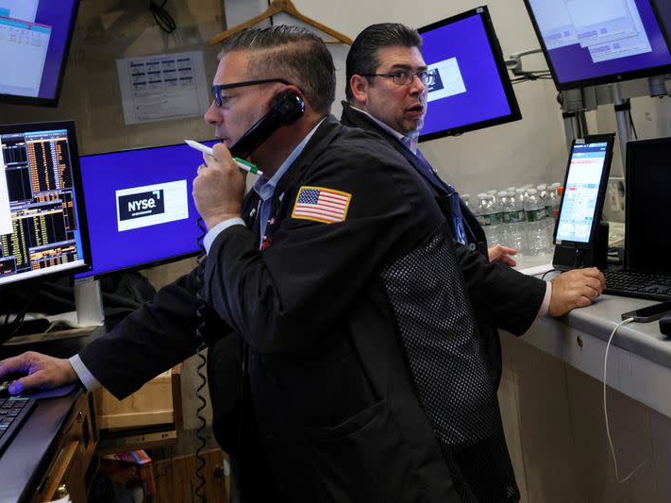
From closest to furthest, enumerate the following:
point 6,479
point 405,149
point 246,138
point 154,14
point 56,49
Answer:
point 6,479 → point 246,138 → point 405,149 → point 56,49 → point 154,14

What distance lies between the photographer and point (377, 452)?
122cm

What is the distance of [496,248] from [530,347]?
513 mm

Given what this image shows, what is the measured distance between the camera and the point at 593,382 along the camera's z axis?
2.53 m

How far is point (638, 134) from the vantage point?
2.78 metres

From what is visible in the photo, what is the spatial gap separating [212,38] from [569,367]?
1782 millimetres

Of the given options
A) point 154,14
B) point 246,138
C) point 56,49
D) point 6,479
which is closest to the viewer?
point 6,479

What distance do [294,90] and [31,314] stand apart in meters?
1.46

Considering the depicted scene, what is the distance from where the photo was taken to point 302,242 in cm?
123

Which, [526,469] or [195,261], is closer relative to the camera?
[526,469]

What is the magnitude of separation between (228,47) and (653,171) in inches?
41.5

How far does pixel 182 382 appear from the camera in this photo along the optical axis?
3167 mm

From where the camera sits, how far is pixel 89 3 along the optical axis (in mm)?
3011

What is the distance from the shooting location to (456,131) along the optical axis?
115 inches

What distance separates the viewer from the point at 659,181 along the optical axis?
188cm

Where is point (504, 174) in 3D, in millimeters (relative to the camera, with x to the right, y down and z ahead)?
(690, -316, 3276)

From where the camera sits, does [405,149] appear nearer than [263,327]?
No

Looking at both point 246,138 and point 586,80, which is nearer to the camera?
point 246,138

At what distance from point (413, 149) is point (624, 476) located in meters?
1.21

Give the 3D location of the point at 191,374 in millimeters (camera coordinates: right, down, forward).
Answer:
(-571, 485, 3180)

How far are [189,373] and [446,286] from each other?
80.4 inches

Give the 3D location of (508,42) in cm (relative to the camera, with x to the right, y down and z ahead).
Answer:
(69, -84, 322)

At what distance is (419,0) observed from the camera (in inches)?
125
